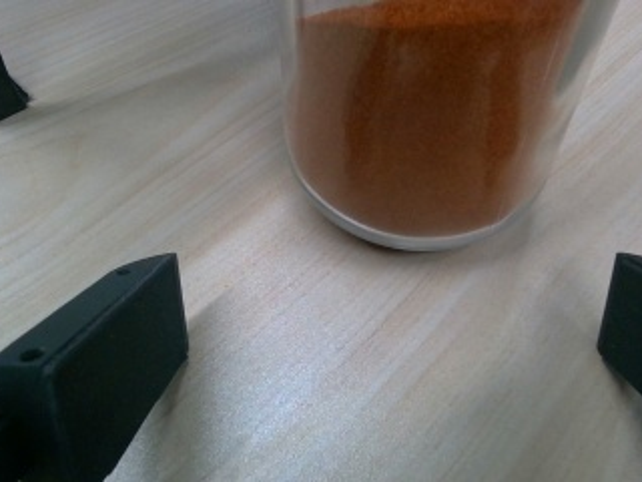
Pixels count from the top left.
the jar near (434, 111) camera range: 100mm
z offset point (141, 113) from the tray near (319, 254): not in the image
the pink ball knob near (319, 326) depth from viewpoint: not visible
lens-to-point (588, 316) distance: 129mm
